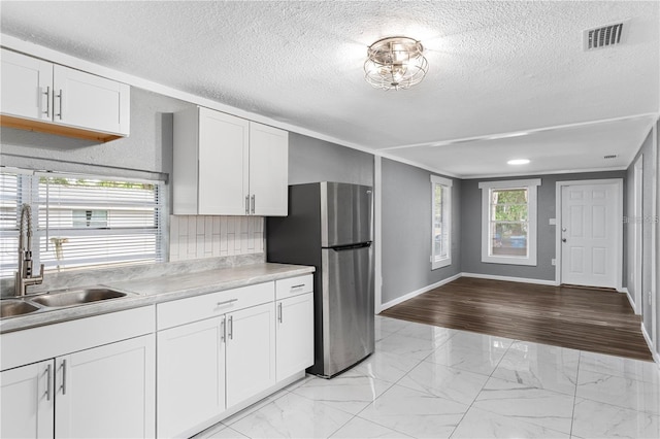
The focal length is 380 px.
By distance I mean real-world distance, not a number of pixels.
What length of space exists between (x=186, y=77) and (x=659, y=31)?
2716 millimetres

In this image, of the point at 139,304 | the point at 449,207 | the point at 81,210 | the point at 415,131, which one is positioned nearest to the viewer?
the point at 139,304

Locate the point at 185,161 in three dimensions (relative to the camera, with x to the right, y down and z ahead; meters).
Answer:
(-1.04, -0.42, 2.74)

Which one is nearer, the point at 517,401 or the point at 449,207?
the point at 517,401

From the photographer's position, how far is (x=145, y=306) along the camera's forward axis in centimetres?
202

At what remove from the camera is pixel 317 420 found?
97.5 inches

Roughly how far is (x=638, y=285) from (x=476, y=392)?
3.45 m

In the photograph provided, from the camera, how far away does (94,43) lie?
2104mm

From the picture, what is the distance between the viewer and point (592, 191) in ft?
22.6

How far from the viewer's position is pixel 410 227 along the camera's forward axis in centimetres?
617

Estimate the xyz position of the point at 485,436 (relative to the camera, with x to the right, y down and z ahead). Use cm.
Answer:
(93, 130, 229)

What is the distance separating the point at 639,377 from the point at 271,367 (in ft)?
9.76

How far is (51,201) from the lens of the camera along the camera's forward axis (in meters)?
2.28

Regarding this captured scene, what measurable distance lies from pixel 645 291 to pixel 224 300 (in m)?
4.47

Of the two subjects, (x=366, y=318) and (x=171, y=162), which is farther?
(x=366, y=318)

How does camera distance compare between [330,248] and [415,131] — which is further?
[415,131]

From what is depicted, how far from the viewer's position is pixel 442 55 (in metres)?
2.23

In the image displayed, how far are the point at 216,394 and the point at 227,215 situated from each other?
4.58ft

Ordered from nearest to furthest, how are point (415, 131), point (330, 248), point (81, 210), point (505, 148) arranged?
point (81, 210) < point (330, 248) < point (415, 131) < point (505, 148)

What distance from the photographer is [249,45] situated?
213 cm

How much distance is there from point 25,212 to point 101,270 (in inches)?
20.7

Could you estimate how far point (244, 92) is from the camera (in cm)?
288

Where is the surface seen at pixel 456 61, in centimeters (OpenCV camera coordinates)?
(77, -96, 232)
